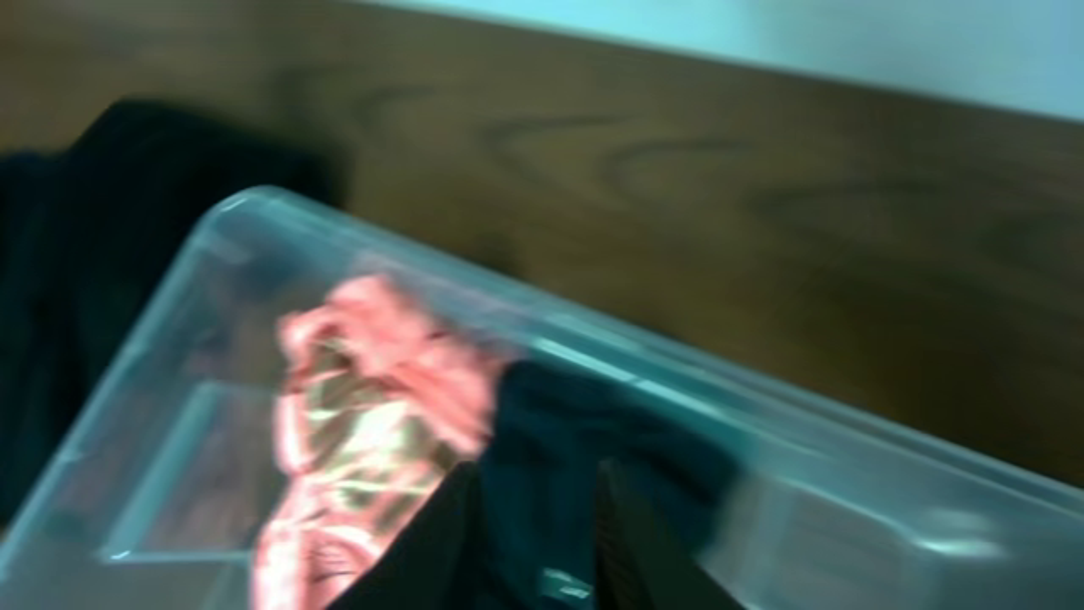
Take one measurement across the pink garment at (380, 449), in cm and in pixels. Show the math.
Actual size ≈ 9.8 cm
Opposite edges: (275, 438), (463, 459)
Size in pixels = √((463 − 275)² + (459 − 438)²) = 189 px
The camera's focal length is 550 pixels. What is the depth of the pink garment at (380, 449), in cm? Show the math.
Depth = focal length × actual size ÷ size in pixels = 550 × 9.8 ÷ 189 = 28.5 cm
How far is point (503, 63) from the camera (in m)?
0.420
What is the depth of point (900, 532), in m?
0.283
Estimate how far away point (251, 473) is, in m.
0.298
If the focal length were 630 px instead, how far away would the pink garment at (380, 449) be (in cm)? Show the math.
Depth = focal length × actual size ÷ size in pixels = 630 × 9.8 ÷ 189 = 32.7 cm
